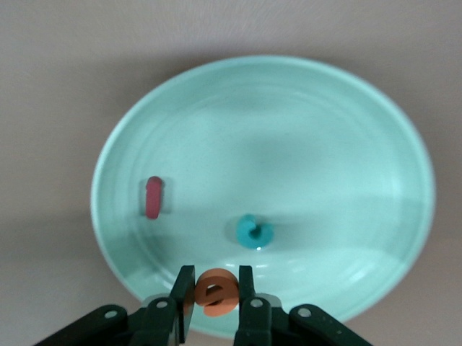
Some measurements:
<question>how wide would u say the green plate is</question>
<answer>0.187 meters</answer>
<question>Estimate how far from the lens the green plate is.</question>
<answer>0.154 meters</answer>
